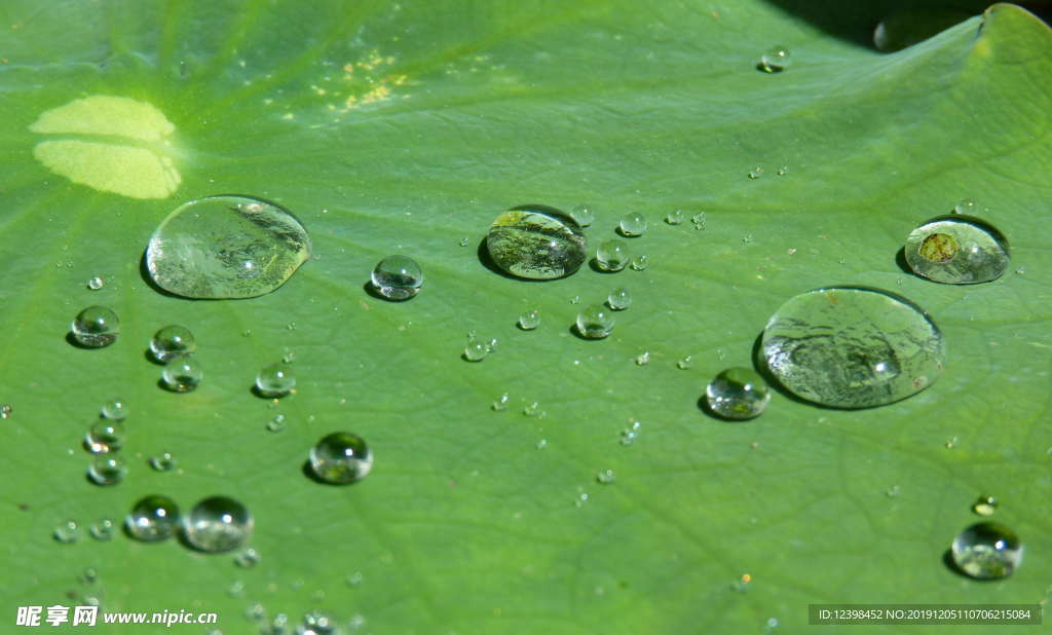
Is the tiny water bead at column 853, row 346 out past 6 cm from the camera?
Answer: yes
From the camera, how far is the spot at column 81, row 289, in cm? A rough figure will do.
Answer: About 10 cm from the camera.
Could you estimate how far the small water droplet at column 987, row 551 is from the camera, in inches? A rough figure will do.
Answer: 3 in or so.
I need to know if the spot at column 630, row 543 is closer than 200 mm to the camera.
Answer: yes
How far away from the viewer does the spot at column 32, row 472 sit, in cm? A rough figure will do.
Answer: The spot at column 32, row 472 sits about 9 cm away.
